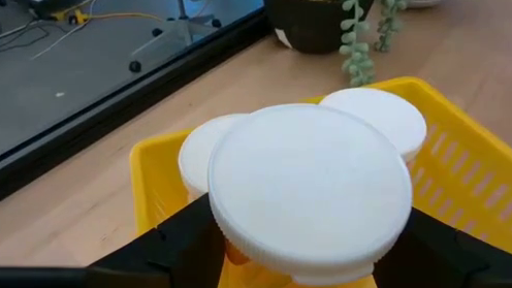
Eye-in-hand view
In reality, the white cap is four centimetres wide.
